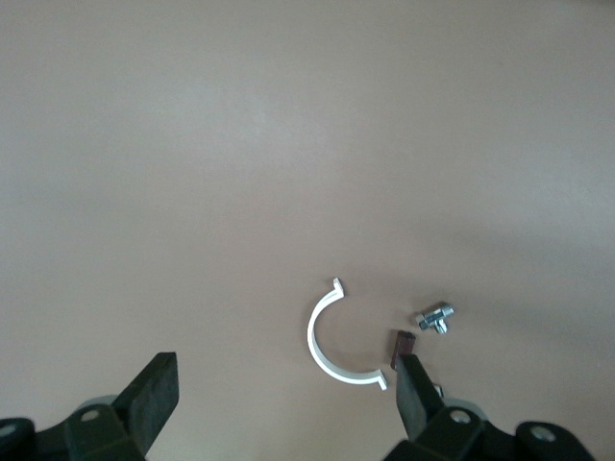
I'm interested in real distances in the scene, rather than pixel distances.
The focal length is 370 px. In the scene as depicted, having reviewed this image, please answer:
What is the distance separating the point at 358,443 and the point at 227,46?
0.70 meters

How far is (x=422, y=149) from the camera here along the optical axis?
0.57 metres

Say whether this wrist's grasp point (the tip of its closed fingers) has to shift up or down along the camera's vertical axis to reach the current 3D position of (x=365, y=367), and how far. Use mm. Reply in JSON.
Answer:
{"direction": "down", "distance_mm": 164}

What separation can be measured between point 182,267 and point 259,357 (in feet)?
0.69

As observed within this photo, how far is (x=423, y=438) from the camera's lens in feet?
0.32

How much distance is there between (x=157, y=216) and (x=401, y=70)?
46.2 cm

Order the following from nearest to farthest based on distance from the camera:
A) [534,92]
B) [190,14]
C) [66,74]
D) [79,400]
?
[534,92] < [190,14] < [66,74] < [79,400]

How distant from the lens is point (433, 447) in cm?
9.2

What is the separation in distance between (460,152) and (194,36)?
0.45m

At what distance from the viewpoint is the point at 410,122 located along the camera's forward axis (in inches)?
22.15

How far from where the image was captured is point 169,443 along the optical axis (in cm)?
71.0

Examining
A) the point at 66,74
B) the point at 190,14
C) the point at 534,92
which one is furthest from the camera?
the point at 66,74

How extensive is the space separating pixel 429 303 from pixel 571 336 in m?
0.23

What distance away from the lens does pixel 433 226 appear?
1.910 ft

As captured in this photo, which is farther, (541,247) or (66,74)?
(66,74)

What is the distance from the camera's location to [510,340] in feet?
1.95

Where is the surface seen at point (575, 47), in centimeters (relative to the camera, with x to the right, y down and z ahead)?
(37.1, -26.2, 51.8)

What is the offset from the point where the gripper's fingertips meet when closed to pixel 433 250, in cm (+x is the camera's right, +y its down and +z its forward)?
(20.5, -3.8, 42.4)

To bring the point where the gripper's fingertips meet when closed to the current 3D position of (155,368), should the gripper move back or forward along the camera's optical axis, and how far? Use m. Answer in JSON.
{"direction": "back", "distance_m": 0.031}

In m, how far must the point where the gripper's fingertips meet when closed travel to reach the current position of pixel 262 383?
0.55

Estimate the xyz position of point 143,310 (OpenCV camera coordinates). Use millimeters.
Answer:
(-303, 138, 673)

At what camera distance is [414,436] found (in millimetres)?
132

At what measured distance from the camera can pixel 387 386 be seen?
24.90 inches

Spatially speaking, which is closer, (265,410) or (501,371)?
(501,371)

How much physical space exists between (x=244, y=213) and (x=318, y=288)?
175mm

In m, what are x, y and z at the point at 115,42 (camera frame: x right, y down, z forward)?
(-0.318, -0.314, 0.603)

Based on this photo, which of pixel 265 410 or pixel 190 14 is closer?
pixel 190 14
